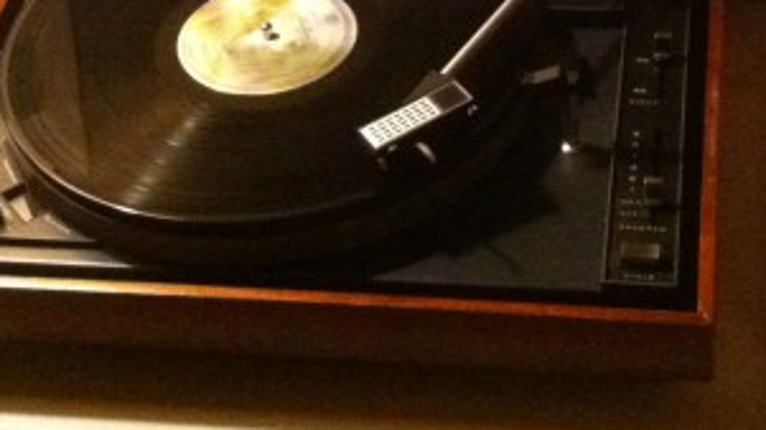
Checking: how far is the vinyl record at (x=255, y=72) from the surface at (x=100, y=242) (m)? Number only.
0.13
Estimate how far from the lens the surface at (x=36, y=166) is. In m, please. Number only.
1.49
i need the depth for the vinyl record at (x=255, y=72)
In m, please. Number only.
1.54
What's the depth of the surface at (x=100, y=242) in this frame (m)? Number only.
1.48
At what distance from the camera does the surface at (x=558, y=263) appear (m)? Number only.
1.45
Find out if the surface at (x=248, y=202) is farther than 2 m from the camera
no
If you stretched a string from the surface at (x=36, y=166) straight to the surface at (x=558, y=263), how long would it be (m)? Number only.
0.27
